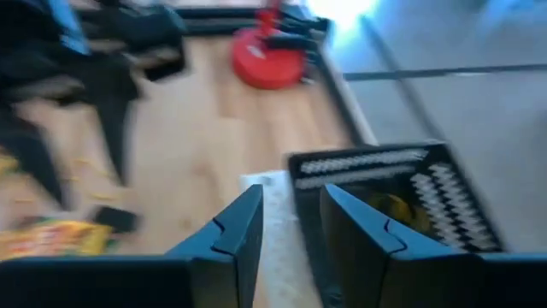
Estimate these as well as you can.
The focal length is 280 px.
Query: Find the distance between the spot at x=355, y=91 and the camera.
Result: 1.777 m
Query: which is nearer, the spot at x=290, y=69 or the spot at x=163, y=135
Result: the spot at x=163, y=135
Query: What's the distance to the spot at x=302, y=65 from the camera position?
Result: 0.519 m
